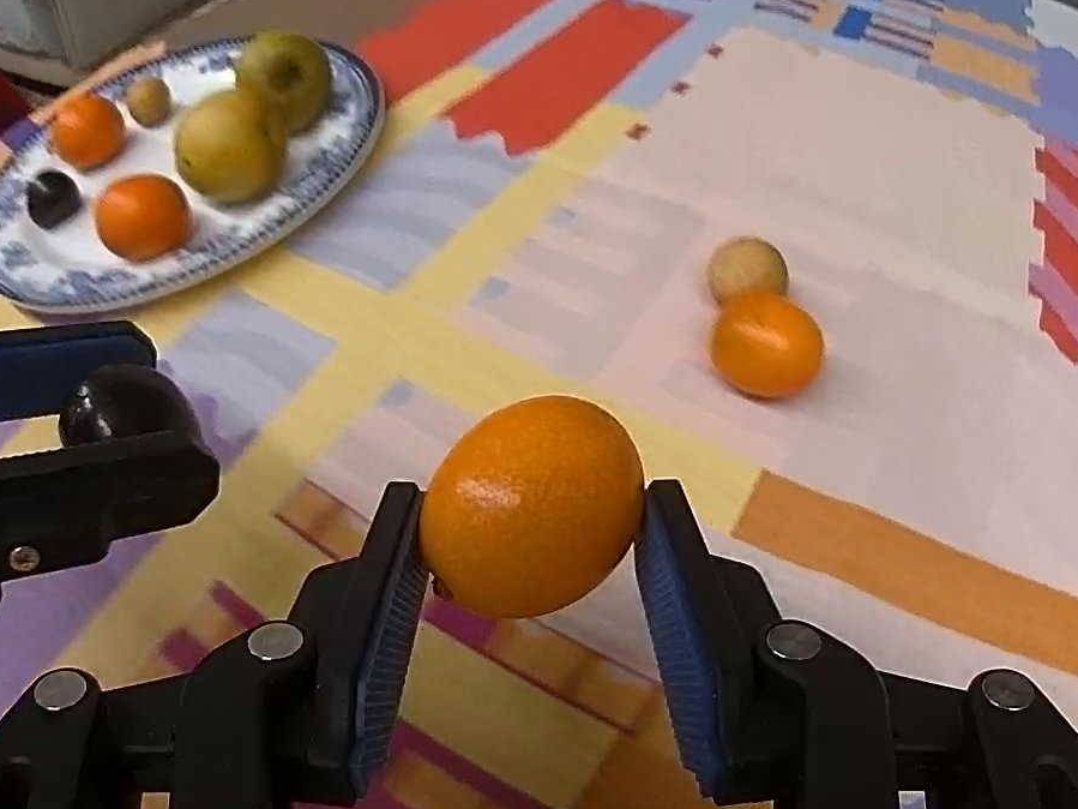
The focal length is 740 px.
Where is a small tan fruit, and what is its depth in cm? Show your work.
Position in the image: (744, 264)
Endpoints: (706, 276), (784, 262)
Size in pixels = sqrt((784 - 706)^2 + (276 - 262)^2) = 79 px
Physical size: about 2.7 cm
Distance = focal length * physical size / size in pixels = 740 * 2.7 / 79 = 25.3 cm
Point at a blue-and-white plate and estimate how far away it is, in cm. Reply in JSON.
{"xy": [56, 270], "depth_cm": 27.0}
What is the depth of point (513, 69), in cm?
37.6
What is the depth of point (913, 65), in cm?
37.8
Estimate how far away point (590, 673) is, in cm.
16.8
